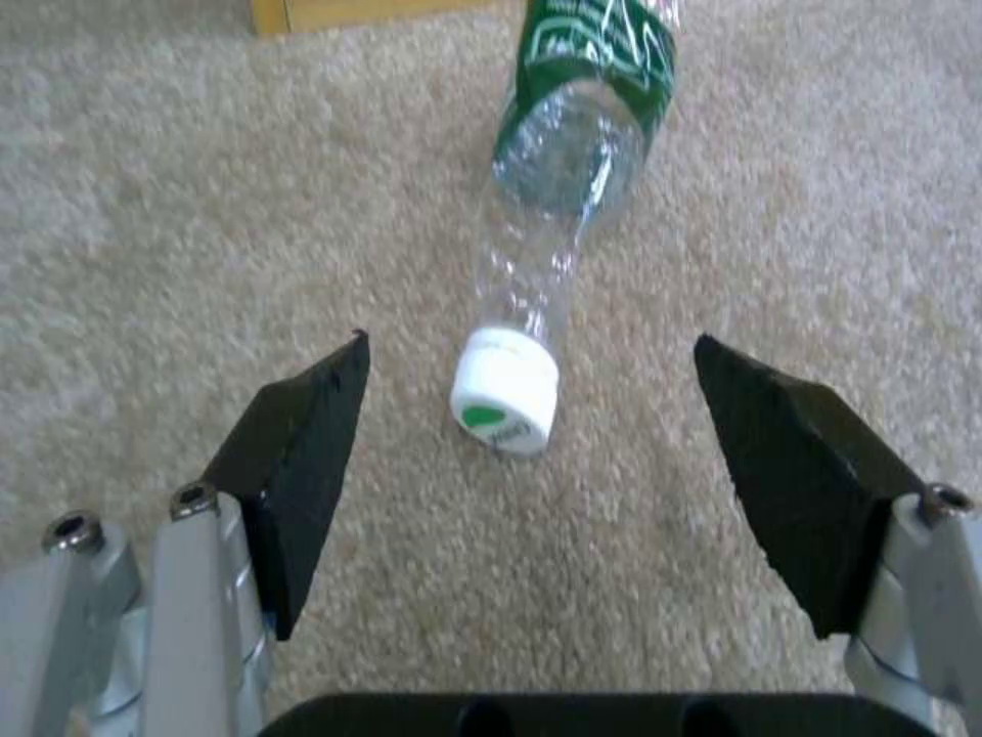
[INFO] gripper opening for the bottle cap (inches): 1.2
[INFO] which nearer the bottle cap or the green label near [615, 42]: bottle cap
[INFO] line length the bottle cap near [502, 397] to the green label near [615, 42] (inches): 4.4
